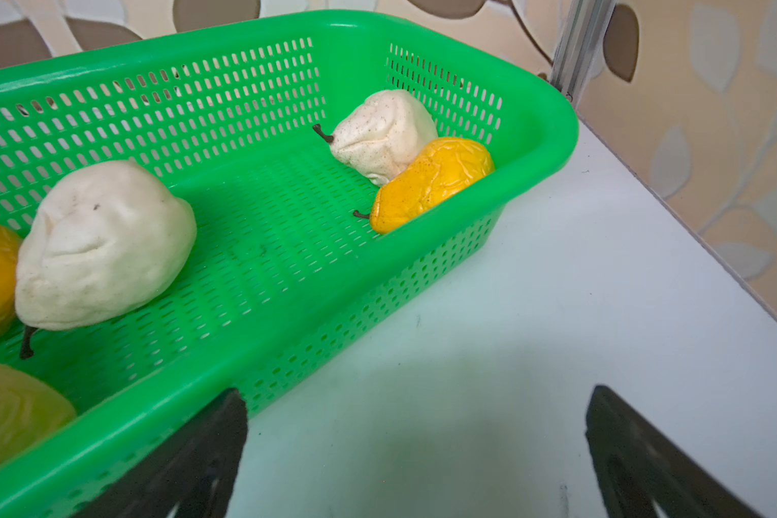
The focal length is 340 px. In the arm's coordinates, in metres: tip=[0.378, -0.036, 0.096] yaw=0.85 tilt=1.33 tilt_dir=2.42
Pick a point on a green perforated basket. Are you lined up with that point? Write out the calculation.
Green perforated basket: at (204, 104)
Going straight down, the gripper lands at: (411, 490)
Gap right in the picture ≈ -0.167 m
Gap up in the picture ≈ 0.217 m
Picture right, in the arm's axes = (cos(yaw), sin(yaw)) = (cos(0.85), sin(0.85)) = (0.660, 0.751)
Picture up, in the arm's axes = (-sin(yaw), cos(yaw)) = (-0.751, 0.660)
Move = gap right × picture right + gap up × picture up = -0.167 × (0.660, 0.751) + 0.217 × (-0.751, 0.660) = (-0.273, 0.018) m
New position = tip + move = (0.378, -0.036) + (-0.273, 0.018) = (0.105, -0.018) m
Length of the move = √((-0.273)² + 0.018²) = 0.274 m
Lined up (within 0.02 m)? 0.274 ≥ 0.02, so no
